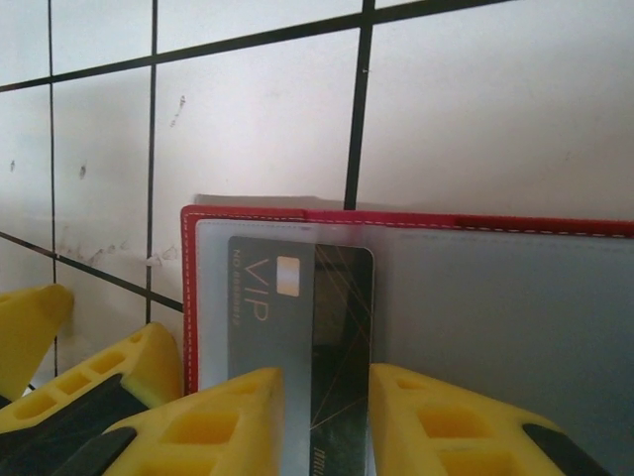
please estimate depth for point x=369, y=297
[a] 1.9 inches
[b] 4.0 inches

b

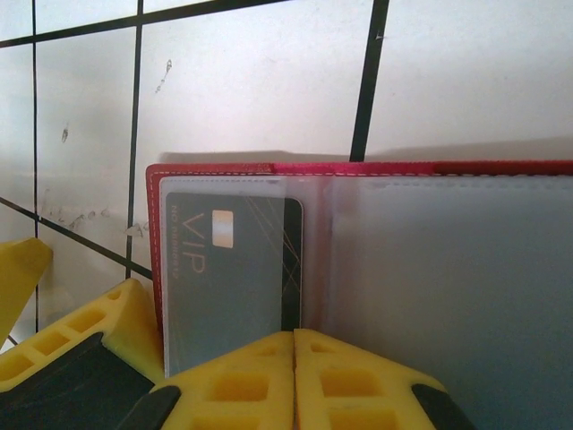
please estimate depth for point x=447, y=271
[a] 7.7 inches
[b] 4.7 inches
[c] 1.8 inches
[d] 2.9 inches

d

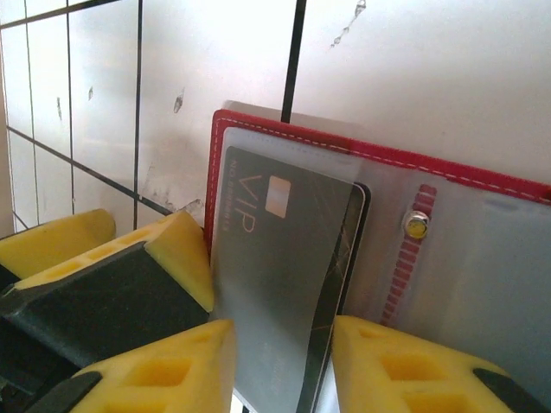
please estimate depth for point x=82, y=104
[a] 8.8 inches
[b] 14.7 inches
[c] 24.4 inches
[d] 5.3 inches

a

